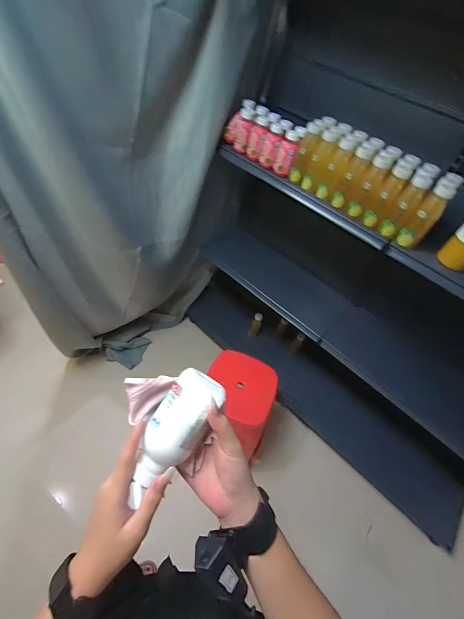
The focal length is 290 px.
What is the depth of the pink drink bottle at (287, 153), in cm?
89.7
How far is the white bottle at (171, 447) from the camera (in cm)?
31.7
